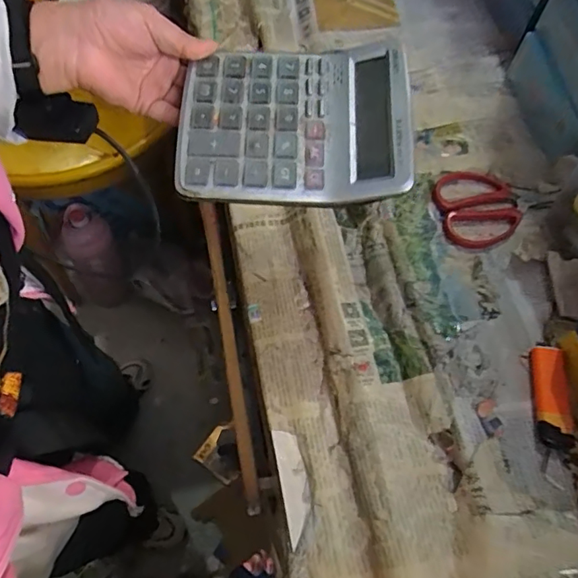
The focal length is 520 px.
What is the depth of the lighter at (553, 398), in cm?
41.6
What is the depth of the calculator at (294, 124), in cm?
38.2
